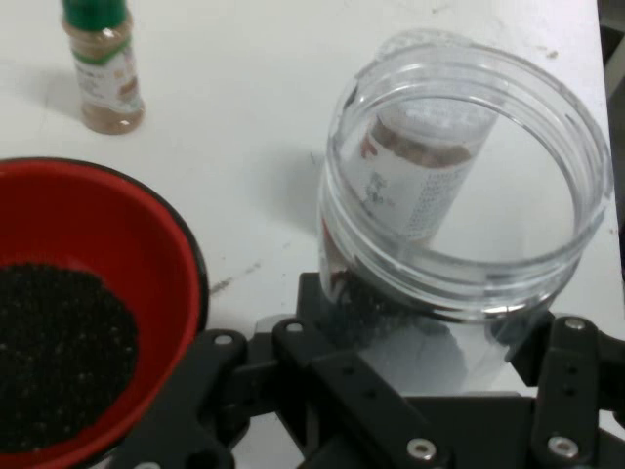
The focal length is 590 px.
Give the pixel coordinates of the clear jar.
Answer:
[468, 187]

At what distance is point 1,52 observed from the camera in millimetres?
411

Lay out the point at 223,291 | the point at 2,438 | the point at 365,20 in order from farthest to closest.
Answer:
the point at 365,20, the point at 223,291, the point at 2,438

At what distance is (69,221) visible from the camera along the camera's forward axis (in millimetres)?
305

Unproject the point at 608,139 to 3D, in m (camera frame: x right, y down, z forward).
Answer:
(0.219, -0.070, 0.442)

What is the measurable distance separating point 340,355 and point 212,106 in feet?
1.04

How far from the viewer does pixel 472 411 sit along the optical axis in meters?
0.11

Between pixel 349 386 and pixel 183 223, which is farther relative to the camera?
pixel 183 223

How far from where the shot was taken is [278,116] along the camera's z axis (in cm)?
41.1

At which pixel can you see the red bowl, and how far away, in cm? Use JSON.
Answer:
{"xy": [88, 253], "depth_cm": 31.4}

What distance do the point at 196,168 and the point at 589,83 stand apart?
32.1 cm

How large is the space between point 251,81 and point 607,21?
1049 mm

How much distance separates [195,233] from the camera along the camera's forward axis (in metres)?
0.35

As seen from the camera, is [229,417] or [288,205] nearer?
[229,417]

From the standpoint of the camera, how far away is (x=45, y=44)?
0.42 meters

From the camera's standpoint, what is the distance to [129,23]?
33.3 cm

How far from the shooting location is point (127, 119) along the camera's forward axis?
1.244 ft

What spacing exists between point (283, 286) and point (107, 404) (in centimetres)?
11.1

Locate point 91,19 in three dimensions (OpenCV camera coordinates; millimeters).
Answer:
(-117, -113, 314)
